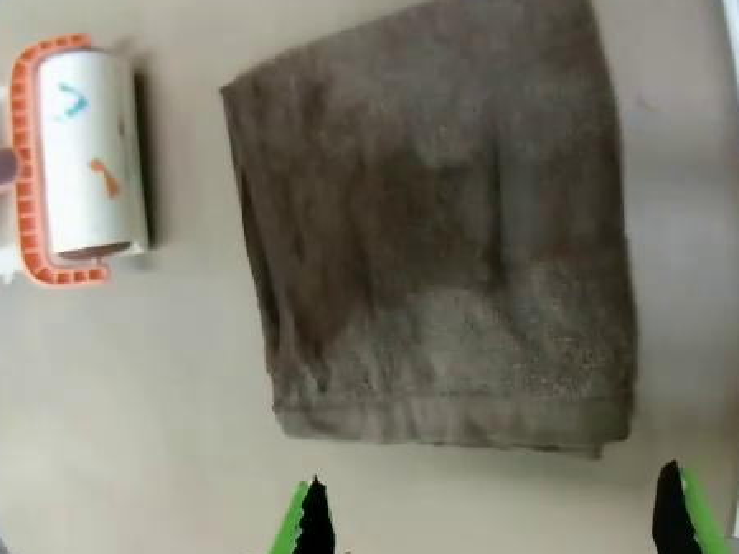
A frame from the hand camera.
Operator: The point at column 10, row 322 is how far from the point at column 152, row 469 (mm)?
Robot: 217 mm
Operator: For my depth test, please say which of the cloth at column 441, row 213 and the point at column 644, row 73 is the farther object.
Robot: the cloth at column 441, row 213
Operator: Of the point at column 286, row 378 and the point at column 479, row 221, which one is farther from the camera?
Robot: the point at column 286, row 378
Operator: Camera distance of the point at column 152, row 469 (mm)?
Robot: 351 mm
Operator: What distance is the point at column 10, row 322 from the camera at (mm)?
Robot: 455 mm
